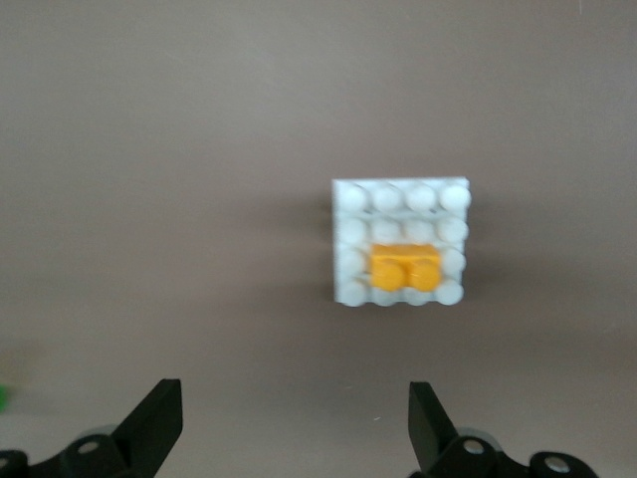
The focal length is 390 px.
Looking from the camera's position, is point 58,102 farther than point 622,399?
No

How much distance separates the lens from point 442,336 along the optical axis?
0.427m

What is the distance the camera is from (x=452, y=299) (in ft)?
1.216

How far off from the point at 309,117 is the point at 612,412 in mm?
486

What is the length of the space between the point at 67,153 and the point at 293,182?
0.735 feet

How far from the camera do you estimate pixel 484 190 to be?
1.253 feet

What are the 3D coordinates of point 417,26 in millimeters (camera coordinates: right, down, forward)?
(86, -193, 342)

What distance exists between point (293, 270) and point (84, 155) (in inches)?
9.28

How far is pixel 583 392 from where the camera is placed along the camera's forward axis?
17.53 inches

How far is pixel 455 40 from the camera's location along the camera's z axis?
0.344 m

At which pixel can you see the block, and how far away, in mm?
(405,268), 356 mm

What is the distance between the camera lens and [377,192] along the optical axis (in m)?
0.377

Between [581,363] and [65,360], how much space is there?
59.2cm

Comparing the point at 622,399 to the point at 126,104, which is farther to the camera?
the point at 622,399

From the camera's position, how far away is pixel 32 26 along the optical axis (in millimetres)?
346

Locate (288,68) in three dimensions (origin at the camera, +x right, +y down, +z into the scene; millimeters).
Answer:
(-31, -161, 353)

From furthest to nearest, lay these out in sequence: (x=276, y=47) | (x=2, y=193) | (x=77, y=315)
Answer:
1. (x=77, y=315)
2. (x=2, y=193)
3. (x=276, y=47)

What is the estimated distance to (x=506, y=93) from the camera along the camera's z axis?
0.356m
